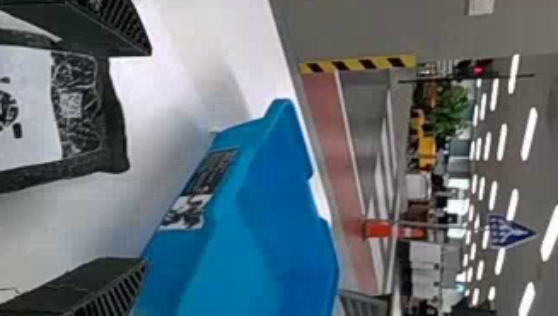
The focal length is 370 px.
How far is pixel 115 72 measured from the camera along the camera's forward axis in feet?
0.853

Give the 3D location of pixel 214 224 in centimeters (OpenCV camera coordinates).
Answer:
(-4.3, 4.5, 24.9)

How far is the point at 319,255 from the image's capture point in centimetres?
49.9

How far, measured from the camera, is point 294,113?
1.189 feet

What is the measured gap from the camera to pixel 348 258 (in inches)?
171.01

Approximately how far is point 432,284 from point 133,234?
9.113 m

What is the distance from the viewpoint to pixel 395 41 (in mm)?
2311

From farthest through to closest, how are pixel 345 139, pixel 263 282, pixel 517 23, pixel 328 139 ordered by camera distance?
pixel 345 139 > pixel 328 139 > pixel 517 23 > pixel 263 282

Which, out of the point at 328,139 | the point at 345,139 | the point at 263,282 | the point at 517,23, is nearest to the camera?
the point at 263,282

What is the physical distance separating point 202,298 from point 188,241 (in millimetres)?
143

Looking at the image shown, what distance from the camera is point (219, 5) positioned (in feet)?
1.254

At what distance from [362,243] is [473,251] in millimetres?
4709

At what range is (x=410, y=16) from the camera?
217.5cm

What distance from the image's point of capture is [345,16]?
2.300 meters

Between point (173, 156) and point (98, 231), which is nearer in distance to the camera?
point (98, 231)

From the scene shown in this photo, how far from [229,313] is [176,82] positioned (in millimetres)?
257

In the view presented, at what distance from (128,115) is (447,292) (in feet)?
31.105

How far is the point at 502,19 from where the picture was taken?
6.658ft

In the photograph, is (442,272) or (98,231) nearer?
(98,231)

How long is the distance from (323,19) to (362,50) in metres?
0.326

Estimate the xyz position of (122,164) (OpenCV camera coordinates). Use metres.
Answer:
(-0.111, 0.005, 0.263)

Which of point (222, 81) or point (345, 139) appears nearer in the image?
point (222, 81)

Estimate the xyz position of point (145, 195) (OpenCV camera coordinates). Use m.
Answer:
(-0.103, 0.029, 0.286)
